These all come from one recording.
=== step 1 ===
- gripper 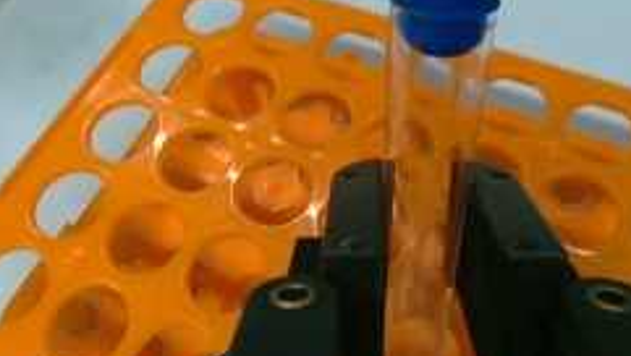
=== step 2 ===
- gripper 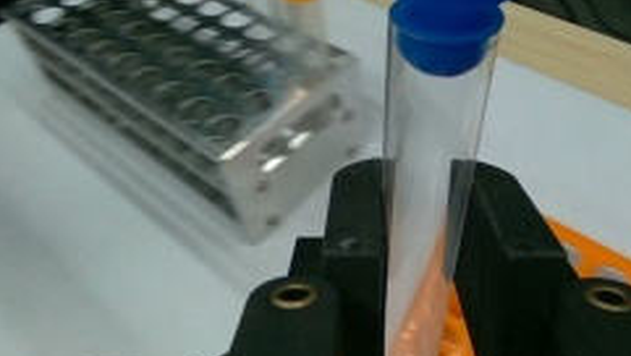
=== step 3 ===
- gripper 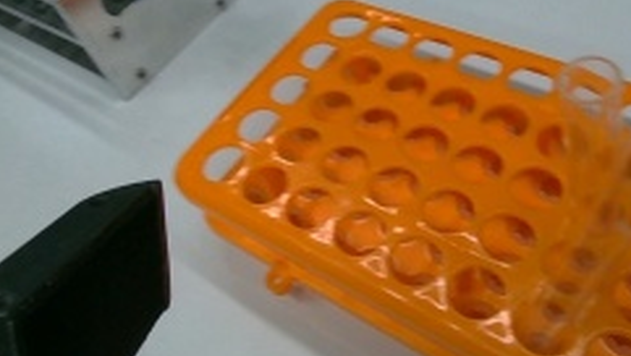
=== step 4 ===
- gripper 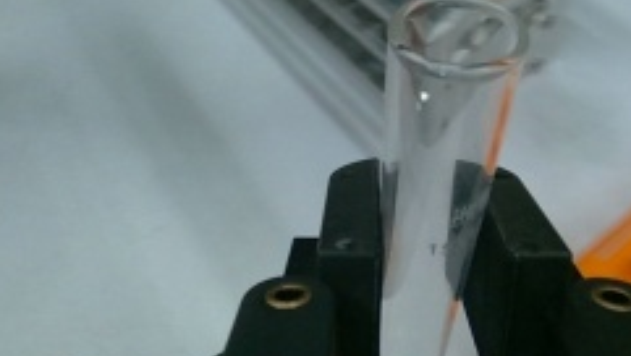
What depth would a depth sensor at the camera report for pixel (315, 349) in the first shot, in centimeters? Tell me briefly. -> It's about 6.1 centimetres away.
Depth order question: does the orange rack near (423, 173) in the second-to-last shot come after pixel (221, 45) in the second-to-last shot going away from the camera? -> no
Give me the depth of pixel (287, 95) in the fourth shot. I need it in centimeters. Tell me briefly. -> Close to 33.7 centimetres.
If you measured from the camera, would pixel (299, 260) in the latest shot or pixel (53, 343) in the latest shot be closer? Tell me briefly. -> Closer: pixel (299, 260) in the latest shot
